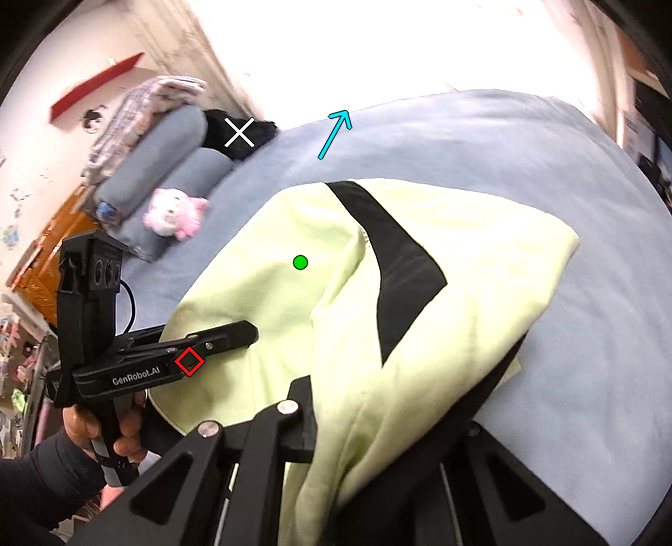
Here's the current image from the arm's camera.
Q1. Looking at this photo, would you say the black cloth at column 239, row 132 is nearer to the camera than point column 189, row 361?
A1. no

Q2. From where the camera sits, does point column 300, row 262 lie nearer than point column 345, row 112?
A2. yes

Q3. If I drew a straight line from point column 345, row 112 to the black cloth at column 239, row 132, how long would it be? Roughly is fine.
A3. 21 inches

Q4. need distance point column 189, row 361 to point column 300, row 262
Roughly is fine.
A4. 4 inches

